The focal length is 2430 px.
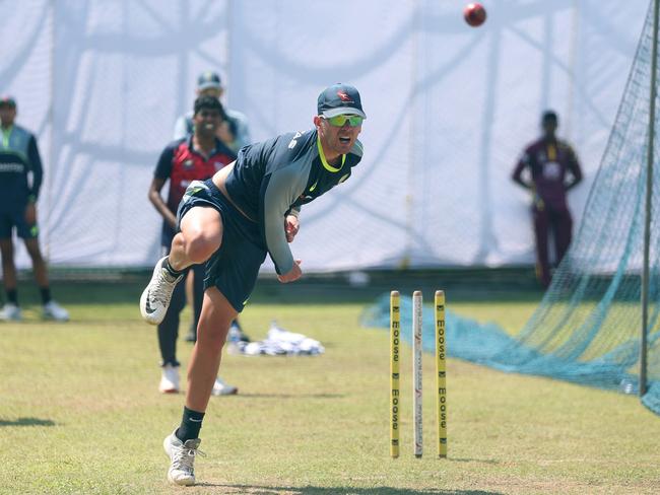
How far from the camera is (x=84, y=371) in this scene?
70.8 ft

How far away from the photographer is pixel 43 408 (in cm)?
1783

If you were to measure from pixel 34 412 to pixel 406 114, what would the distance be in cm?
1859

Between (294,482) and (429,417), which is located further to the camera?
(429,417)

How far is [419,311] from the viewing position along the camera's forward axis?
14.4 meters

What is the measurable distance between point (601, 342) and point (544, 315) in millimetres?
1381

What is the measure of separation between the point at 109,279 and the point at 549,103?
23.2 ft

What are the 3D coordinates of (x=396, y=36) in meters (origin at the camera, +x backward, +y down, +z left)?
(-35.44, -3.09, -0.97)

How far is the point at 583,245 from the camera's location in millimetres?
22062

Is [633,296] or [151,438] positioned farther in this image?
[633,296]

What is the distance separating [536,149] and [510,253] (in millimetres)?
1752

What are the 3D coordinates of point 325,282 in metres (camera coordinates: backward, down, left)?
(-36.53, 0.53, 0.07)

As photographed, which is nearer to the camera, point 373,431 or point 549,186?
point 373,431

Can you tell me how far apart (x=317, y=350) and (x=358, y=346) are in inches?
44.0

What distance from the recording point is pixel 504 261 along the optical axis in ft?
118

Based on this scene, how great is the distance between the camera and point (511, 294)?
117 ft

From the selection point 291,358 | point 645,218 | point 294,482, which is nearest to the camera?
point 294,482

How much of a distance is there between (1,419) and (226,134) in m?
8.91

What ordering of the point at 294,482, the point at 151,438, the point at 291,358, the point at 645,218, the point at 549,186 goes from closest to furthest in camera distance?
the point at 294,482 → the point at 151,438 → the point at 645,218 → the point at 291,358 → the point at 549,186

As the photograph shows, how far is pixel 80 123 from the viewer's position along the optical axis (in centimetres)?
3437

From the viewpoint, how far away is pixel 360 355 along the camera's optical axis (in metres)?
24.2

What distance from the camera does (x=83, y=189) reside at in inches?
1356

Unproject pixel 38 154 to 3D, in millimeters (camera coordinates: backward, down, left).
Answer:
(-29297, -1122, 3526)
